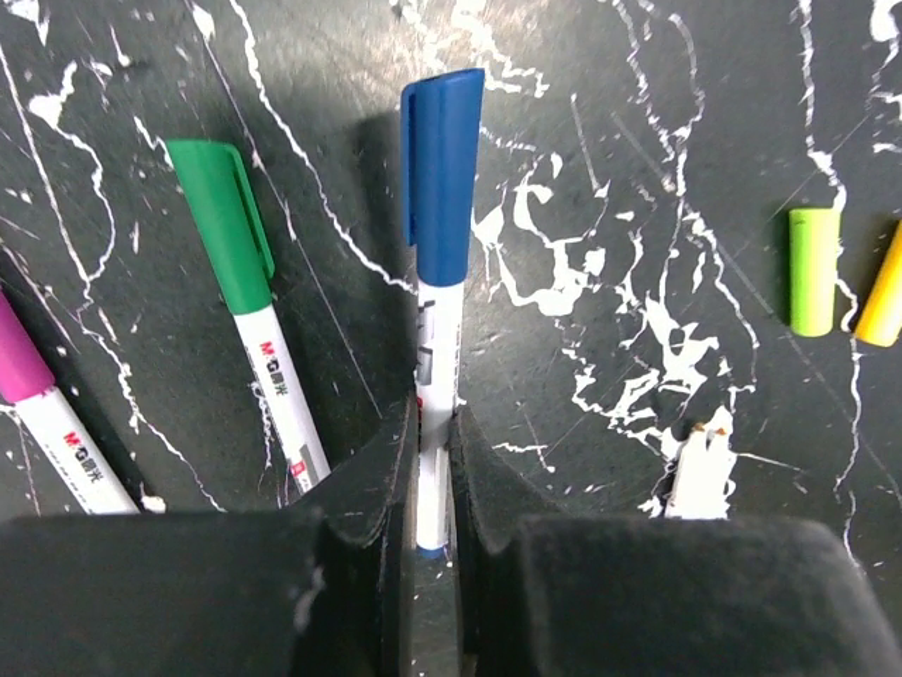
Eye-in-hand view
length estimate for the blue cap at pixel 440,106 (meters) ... 0.040
